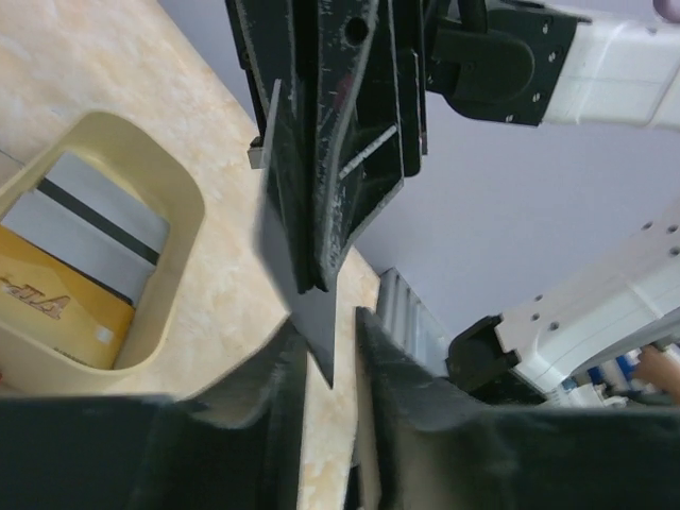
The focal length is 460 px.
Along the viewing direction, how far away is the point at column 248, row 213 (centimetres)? I'd say 47.4 cm.
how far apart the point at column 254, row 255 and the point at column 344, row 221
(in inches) Best guess: 11.7 in.
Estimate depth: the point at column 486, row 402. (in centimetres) The depth is 41.2 cm.
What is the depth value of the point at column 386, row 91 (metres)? 0.171 m, roughly.
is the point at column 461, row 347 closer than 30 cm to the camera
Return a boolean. false
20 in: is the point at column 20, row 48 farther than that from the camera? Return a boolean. false
